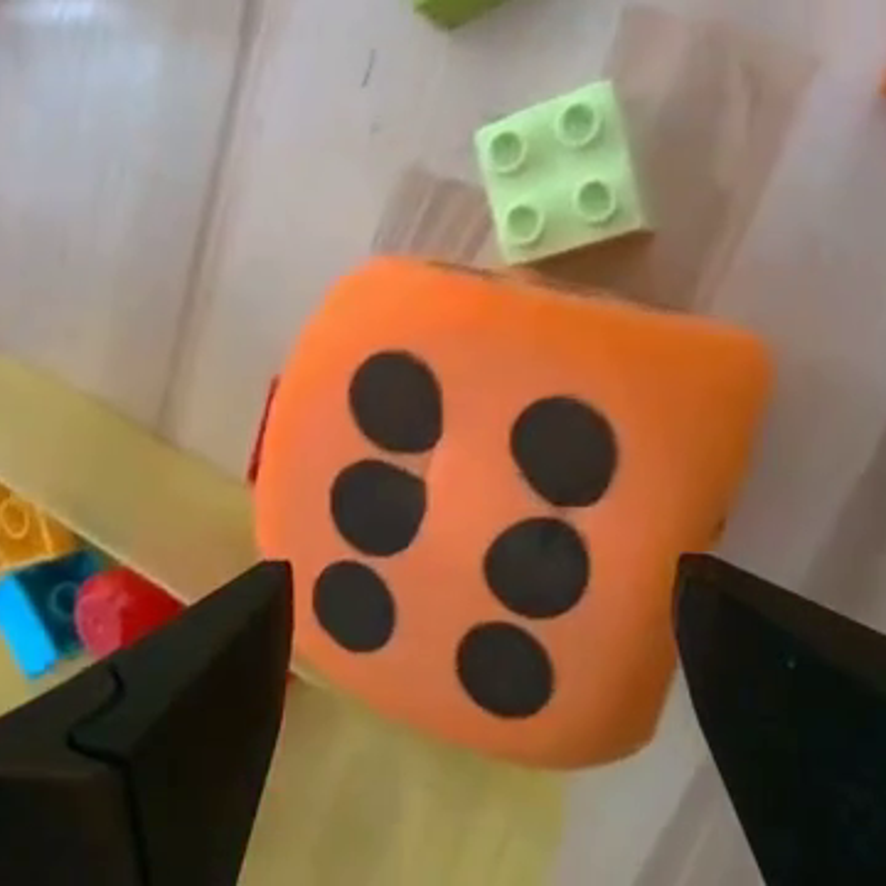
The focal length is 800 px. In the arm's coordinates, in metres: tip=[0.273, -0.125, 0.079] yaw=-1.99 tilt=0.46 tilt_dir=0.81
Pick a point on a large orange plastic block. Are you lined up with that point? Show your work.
Large orange plastic block: at (515, 419)
Where the gripper would land: (523, 552)
Gap right in the image ≈ -0.001 m
Gap up in the image ≈ 0.020 m
Image right, in the arm's axes = (cos(yaw), sin(yaw)) = (cos(-1.99), sin(-1.99)) = (-0.407, -0.913)
Image up, in the arm's axes = (-sin(yaw), cos(yaw)) = (0.913, -0.407)
Move = gap right · image right + gap up · image up = -0.001 · (-0.407, -0.913) + 0.020 · (0.913, -0.407) = (0.019, -0.007) m
Target = tip + move = (0.273, -0.125) + (0.019, -0.007) = (0.292, -0.132) m
Distance to move = √(0.019² + (-0.007)²) = 0.02025 m
Lined up (within 0.02 m)? 0.02025 ≥ 0.02, so no
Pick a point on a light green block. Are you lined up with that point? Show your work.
Light green block: at (554, 151)
Where the gripper would land: (523, 552)
Gap right in the image ≈ -0.013 m, ignoring height (the point only appears right of the landing spot because of the viewpoint)
Gap up in the image ≈ 0.070 m
Image right, in the arm's axes = (cos(yaw), sin(yaw)) = (cos(-1.99), sin(-1.99)) = (-0.407, -0.913)
Image up, in the arm's axes = (-sin(yaw), cos(yaw)) = (0.913, -0.407)
Move = gap right · image right + gap up · image up = -0.013 · (-0.407, -0.913) + 0.070 · (0.913, -0.407) = (0.069, -0.017) m
Target = tip + move = (0.273, -0.125) + (0.069, -0.017) = (0.342, -0.142) m
Distance to move = √(0.069² + (-0.017)²) = 0.071 m
Lined up (within 0.02 m)? 0.071 ≥ 0.02, so no
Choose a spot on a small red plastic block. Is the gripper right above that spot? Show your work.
Small red plastic block: at (126, 606)
Where the gripper would land: (523, 552)
Gap right in the image ≈ -0.127 m
Gap up in the image ≈ -0.047 m
Image right, in the arm's axes = (cos(yaw), sin(yaw)) = (cos(-1.99), sin(-1.99)) = (-0.407, -0.913)
Image up, in the arm's axes = (-sin(yaw), cos(yaw)) = (0.913, -0.407)
Move = gap right · image right + gap up · image up = -0.127 · (-0.407, -0.913) + (-0.047) · (0.913, -0.407) = (0.009, 0.135) m
Target = tip + move = (0.273, -0.125) + (0.009, 0.135) = (0.282, 0.010) m
Distance to move = √(0.009² + 0.135²) = 0.135 m
Lined up (within 0.02 m)? 0.135 ≥ 0.02, so no
